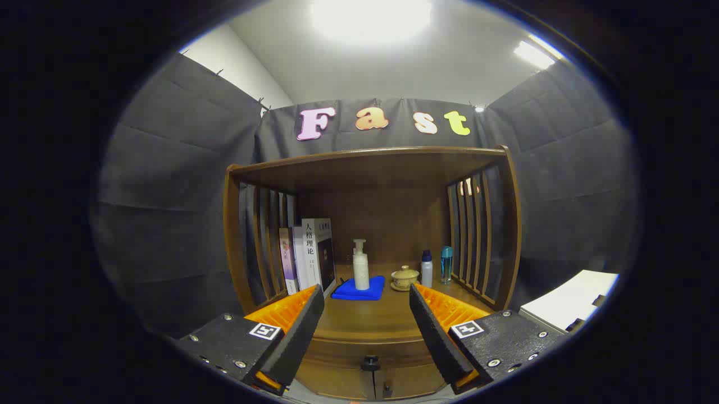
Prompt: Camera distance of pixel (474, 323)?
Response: 0.063 metres

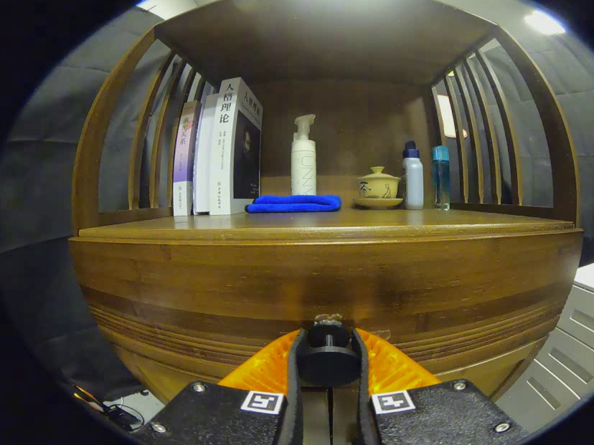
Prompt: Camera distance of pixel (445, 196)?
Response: 0.389 metres

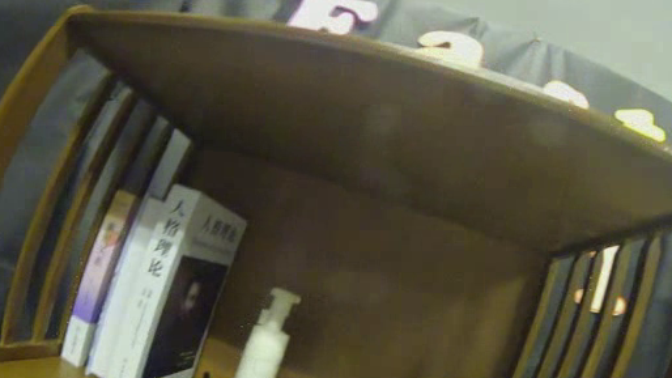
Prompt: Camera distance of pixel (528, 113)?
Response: 0.267 metres

